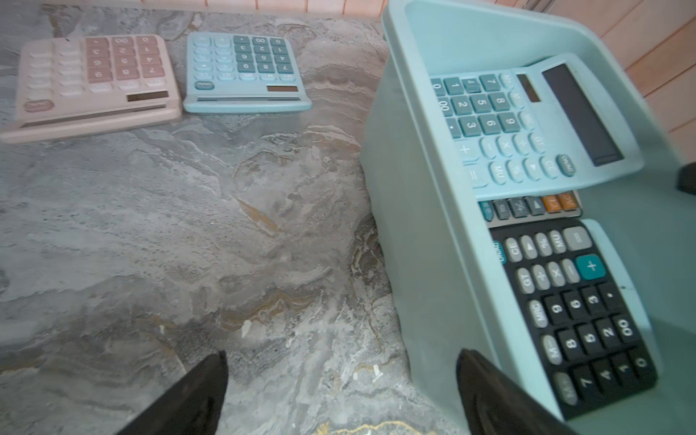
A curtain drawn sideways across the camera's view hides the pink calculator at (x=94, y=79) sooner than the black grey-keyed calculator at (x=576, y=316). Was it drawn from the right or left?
Left

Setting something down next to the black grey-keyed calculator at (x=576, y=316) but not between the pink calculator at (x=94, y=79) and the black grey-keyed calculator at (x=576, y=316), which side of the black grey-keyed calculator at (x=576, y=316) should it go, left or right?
Right

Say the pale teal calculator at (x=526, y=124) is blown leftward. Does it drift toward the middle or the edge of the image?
The middle

